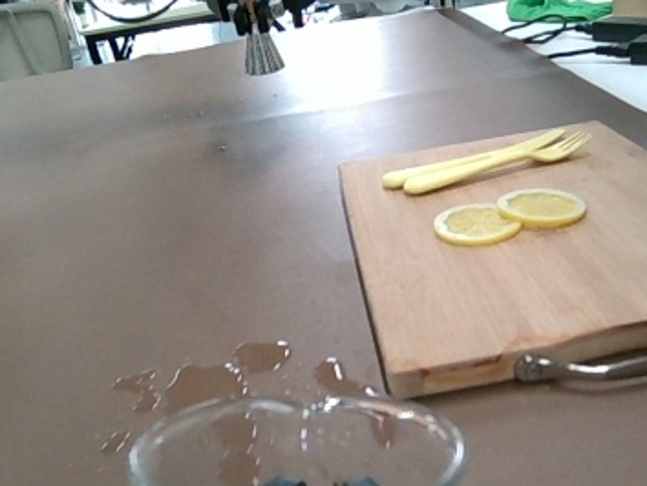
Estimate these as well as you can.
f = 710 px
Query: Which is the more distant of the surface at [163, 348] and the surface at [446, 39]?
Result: The surface at [446, 39].
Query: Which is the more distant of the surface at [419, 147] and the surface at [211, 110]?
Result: The surface at [211, 110].
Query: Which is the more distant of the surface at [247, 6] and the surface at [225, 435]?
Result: The surface at [247, 6].
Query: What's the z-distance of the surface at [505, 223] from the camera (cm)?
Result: 44.8 cm.
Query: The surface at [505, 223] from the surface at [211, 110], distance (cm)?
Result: 64.2 cm.
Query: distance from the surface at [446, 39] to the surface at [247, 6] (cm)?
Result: 57.9 cm.
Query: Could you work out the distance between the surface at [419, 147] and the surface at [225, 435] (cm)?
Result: 56.1 cm.
